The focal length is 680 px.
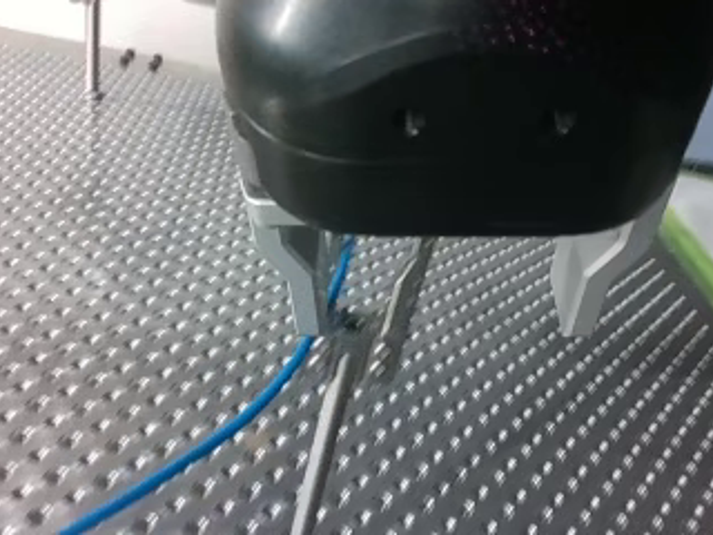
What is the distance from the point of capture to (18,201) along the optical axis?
464 millimetres

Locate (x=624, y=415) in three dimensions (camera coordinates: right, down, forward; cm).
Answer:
(16.1, 8.9, 39.7)

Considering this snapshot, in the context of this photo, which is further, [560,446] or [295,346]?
[295,346]

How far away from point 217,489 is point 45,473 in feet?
0.230

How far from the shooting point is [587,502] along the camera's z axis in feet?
1.089

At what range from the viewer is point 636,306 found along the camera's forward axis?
51.6 cm

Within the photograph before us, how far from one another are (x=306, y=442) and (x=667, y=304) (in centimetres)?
34.3

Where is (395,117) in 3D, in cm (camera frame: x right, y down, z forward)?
(0.5, -1.8, 7.9)

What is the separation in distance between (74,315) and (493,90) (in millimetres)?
347

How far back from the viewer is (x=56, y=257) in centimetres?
41.9

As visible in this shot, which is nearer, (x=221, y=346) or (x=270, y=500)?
(x=270, y=500)

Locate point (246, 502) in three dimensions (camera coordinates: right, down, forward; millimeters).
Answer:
(-48, 102, 294)

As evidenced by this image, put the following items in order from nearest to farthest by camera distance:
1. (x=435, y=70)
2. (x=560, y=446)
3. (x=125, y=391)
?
(x=435, y=70) → (x=125, y=391) → (x=560, y=446)

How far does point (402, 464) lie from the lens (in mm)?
329

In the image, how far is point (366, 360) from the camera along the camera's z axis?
211 millimetres

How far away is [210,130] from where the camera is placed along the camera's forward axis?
63.9 centimetres

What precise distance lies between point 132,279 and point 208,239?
7.0 centimetres

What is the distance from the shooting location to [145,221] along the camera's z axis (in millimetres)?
477

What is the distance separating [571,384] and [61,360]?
28.9 centimetres

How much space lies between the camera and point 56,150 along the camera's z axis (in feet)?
1.774

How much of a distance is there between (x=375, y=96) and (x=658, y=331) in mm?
474

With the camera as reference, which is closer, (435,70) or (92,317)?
(435,70)

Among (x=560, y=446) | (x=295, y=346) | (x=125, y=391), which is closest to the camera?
(x=125, y=391)
